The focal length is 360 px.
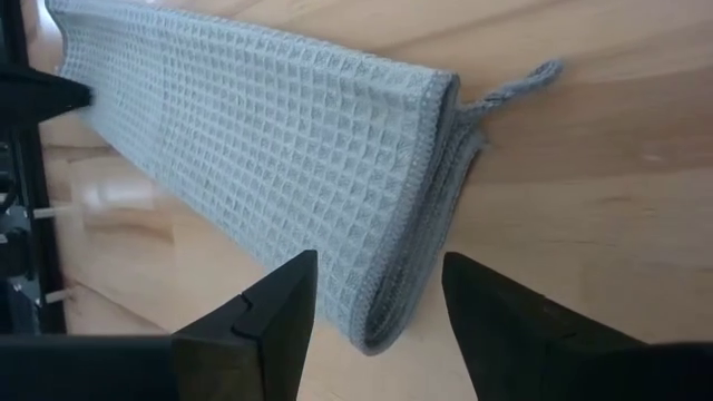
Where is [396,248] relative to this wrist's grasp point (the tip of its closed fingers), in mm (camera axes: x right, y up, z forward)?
(3, 3, 15)

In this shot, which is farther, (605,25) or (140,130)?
(140,130)

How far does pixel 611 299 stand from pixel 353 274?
7.9 centimetres

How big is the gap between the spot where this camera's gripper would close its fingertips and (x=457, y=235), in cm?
2.9

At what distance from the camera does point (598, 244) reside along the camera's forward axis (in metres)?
0.098

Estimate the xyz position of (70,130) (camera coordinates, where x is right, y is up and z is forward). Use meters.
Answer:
(-0.318, 0.080, 0.399)

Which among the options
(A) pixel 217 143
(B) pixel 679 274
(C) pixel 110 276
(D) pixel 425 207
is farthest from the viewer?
(C) pixel 110 276

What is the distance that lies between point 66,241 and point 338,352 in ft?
1.574

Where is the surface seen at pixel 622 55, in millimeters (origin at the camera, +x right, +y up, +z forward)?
(67, 37, 90)

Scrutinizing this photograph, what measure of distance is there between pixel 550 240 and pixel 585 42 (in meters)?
0.054

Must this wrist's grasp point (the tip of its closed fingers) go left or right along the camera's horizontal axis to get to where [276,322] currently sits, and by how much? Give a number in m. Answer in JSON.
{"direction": "left", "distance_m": 0.025}

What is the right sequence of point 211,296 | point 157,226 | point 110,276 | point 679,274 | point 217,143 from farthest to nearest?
point 110,276 > point 157,226 > point 211,296 > point 217,143 > point 679,274

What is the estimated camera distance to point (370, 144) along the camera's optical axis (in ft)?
0.413

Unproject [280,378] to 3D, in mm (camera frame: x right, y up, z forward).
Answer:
(-14, -33, 68)

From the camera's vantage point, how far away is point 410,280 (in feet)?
0.425

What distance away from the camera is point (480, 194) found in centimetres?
11.7

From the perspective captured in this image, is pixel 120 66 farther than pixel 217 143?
Yes

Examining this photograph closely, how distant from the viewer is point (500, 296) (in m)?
0.076

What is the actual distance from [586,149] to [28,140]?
590 millimetres

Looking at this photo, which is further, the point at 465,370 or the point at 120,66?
the point at 120,66

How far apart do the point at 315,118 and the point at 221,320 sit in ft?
0.314

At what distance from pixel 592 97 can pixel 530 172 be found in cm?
2.5

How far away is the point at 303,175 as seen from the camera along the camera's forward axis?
15.3cm

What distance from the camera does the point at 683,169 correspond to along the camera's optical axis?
0.085 meters

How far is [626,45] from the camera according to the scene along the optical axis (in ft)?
0.294

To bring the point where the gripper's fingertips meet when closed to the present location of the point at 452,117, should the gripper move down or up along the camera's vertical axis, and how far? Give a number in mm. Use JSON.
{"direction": "up", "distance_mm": 45}

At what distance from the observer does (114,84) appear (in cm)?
26.0
